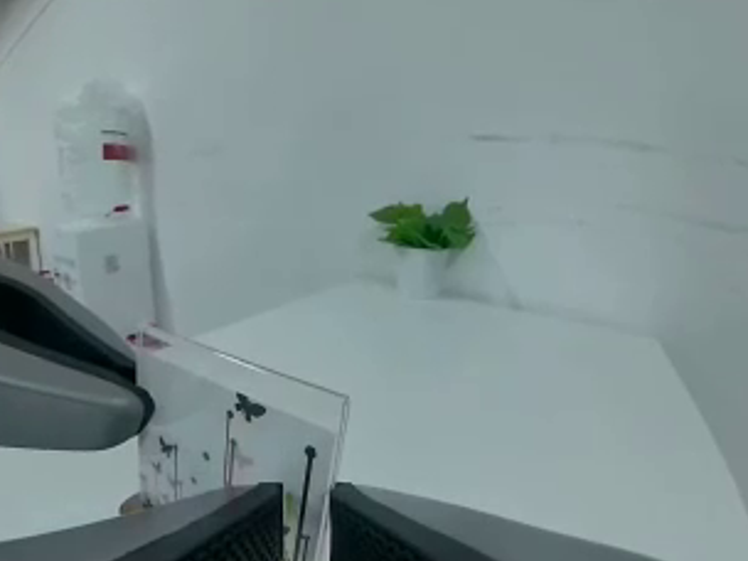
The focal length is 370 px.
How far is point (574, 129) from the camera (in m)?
0.525
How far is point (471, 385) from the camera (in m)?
0.406
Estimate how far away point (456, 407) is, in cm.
36.8
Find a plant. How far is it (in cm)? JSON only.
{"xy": [407, 225], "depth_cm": 64.3}
